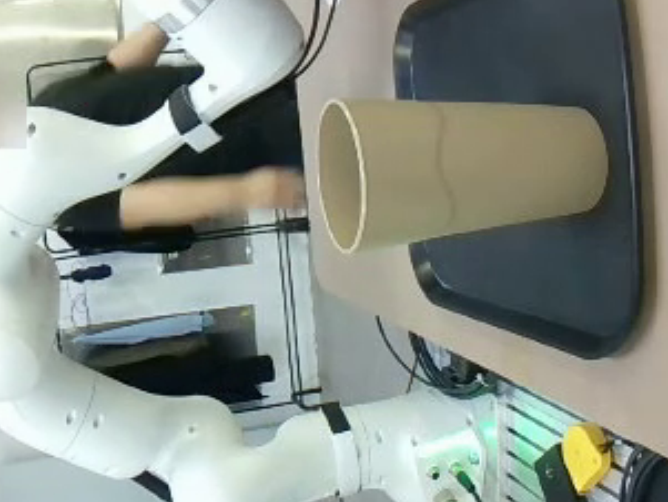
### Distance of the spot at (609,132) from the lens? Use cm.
45.4

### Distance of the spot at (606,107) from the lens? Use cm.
45.2

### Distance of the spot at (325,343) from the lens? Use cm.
418.4

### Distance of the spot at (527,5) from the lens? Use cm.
52.3

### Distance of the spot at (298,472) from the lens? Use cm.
92.1

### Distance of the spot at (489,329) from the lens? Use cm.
64.3

